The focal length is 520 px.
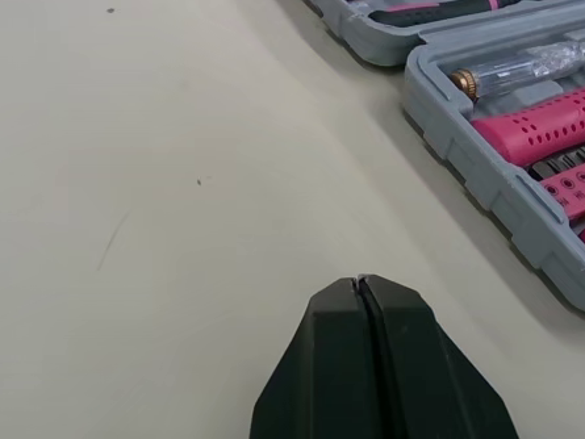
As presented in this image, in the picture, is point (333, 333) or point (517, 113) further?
point (517, 113)

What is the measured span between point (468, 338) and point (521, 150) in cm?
7.0

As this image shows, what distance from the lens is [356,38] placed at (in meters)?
0.203

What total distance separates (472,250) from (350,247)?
0.128ft

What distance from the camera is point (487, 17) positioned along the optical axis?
0.697ft

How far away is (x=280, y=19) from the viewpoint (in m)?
0.223

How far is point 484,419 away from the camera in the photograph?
6.1cm

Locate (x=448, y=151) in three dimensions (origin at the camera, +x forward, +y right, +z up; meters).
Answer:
(0.173, 0.053, 0.023)

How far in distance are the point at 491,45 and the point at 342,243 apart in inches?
4.50

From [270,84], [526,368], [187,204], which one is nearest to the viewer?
[526,368]

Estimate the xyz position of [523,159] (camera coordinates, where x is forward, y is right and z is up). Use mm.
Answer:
(170, 78, 20)

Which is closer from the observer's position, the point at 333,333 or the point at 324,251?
the point at 333,333

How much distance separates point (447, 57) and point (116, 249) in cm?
13.8

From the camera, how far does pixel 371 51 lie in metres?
0.203

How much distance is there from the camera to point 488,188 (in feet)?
0.527

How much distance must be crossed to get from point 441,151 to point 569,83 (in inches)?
3.22

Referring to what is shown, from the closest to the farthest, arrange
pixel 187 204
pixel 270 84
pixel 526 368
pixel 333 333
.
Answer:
1. pixel 333 333
2. pixel 526 368
3. pixel 187 204
4. pixel 270 84

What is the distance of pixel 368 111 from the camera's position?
0.633 feet

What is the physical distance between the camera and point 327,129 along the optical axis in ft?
0.606

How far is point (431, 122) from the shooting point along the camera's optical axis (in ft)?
0.583

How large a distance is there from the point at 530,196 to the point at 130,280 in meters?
0.119

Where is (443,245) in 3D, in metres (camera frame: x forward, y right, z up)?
(0.158, 0.047, -0.008)

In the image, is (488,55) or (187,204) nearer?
(187,204)
